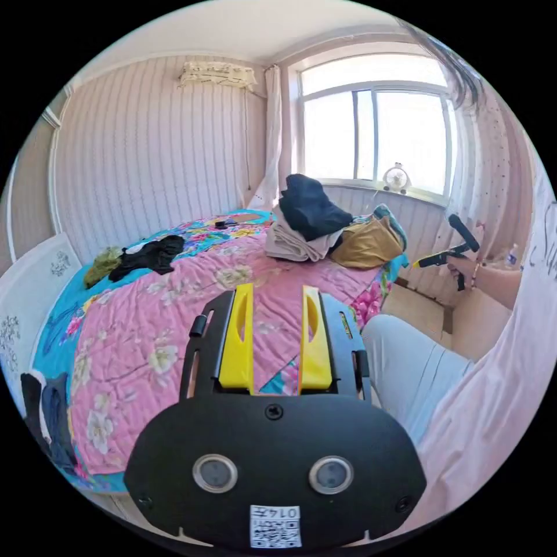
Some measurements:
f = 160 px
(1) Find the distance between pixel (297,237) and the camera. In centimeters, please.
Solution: 69.8 cm.
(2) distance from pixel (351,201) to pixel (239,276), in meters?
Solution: The distance is about 1.678 m.
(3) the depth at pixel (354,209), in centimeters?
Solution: Roughly 167.7 cm from the viewpoint.
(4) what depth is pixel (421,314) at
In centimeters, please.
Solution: Approximately 124.7 cm.
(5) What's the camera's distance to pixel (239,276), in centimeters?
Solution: The depth is 72.5 cm.
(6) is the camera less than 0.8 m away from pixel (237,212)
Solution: no
